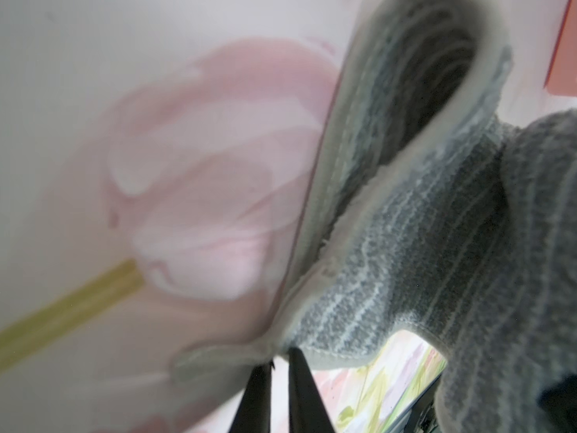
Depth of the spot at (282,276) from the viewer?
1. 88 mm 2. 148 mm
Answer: 1. 88 mm
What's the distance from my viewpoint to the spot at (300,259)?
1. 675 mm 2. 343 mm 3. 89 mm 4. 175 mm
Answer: 3. 89 mm
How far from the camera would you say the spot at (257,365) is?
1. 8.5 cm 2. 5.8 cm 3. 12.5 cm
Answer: 1. 8.5 cm
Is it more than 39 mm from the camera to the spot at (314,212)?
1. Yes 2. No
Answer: 1. Yes
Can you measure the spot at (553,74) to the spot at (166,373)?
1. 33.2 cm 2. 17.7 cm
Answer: 1. 33.2 cm
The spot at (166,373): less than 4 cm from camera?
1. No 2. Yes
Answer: 1. No
